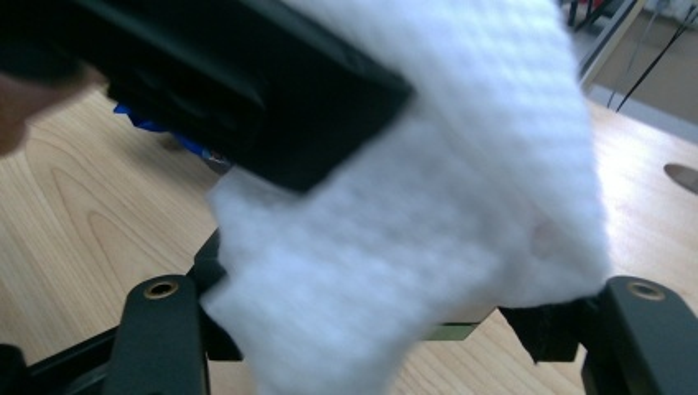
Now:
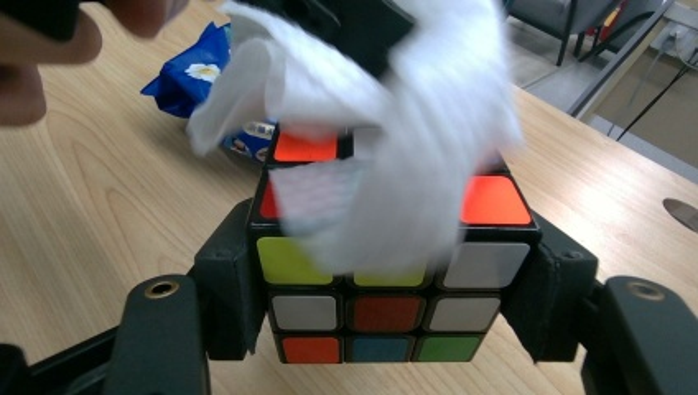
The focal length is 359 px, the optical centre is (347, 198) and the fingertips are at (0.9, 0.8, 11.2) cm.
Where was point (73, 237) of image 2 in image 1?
[55, 265]
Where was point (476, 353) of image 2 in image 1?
[469, 336]
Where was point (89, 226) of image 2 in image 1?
[71, 251]
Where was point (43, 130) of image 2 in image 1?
[21, 159]
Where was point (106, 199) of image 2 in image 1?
[87, 223]
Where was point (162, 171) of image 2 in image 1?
[143, 189]
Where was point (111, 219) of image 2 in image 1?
[93, 242]
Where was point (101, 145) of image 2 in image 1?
[80, 168]
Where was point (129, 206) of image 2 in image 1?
[111, 227]
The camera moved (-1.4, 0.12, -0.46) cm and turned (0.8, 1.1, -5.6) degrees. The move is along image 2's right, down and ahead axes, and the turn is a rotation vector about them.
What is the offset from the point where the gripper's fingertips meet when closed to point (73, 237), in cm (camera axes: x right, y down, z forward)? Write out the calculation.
Match in image 1: (55, 265)
Lens distortion: small
With the camera's turn undone = (55, 265) rotated by (-0.8, -1.1, 5.6) degrees = (37, 242)
Disparity in x = 37 − 73 = -36 px
Pixels from centre = 37 − 347 = -310 px
Depth = (focal length × move right − pixels from centre × move ahead) / disparity = (359 × (-1.4) − (-310) × (-0.46)) / (-36) = (-502.6 − 142.6) / (-36) = -645.2 / (-36) = 17.9 cm
Right of the camera = (x − centre x) × depth / focal length = (73 − 347) × 17.9 / 359 = -13.7 cm
Down from the camera = (y − centre y) × depth / focal length = (237 − 198) × 17.9 / 359 = 1.9 cm
Offset = (right, down, depth) − fingertips = (-13.7, 1.9, 17.9) − (0.9, 0.8, 11.2) = (-14.6, 1.1, 6.7) cm
If I closed now, would that point be between the fingertips? no
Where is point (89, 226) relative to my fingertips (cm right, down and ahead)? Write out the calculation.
Match in image 1: (71, 251)
Lens distortion: small
With the camera's turn undone = (71, 251) rotated by (-0.8, -1.1, 5.6) degrees = (55, 229)
Disparity in x = 55 − 89 = -34 px
Pixels from centre = 55 − 347 = -292 px
Depth = (focal length × move right − pixels from centre × move ahead) / disparity = (359 × (-1.4) − (-292) × (-0.46)) / (-34) = (-502.6 − 134.32) / (-34) = -636.92 / (-34) = 18.7 cm
Right of the camera ≈ -13.6 cm
Down from the camera ≈ 1.5 cm
Offset = (right, down, depth) − fingertips = (-13.6, 1.5, 18.7) − (0.9, 0.8, 11.2) = (-14.5, 0.7, 7.5) cm
If I closed now, would that point be between the fingertips? no
